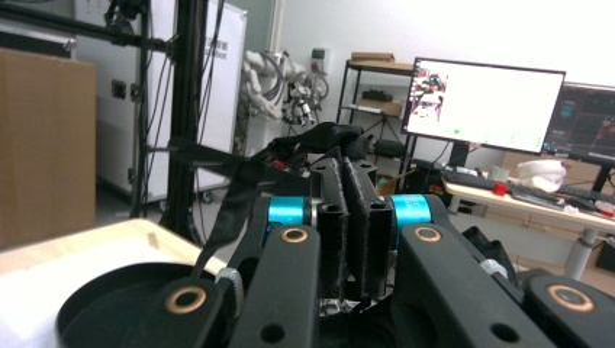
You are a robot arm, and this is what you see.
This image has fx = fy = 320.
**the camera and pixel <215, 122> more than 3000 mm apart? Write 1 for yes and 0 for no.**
0

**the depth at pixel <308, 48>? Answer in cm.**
In camera coordinates, pixel <308, 48> has a depth of 324.1 cm.

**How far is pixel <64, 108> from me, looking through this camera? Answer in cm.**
Pixel <64, 108> is at a depth of 150.5 cm.

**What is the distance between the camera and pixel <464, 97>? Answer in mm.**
The z-distance from the camera to pixel <464, 97> is 1432 mm.

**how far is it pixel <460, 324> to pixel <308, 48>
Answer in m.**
Between pixel <460, 324> and pixel <308, 48>, the distance is 3.459 m.

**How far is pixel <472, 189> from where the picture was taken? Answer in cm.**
In this image, the depth of pixel <472, 189> is roughly 122.6 cm.

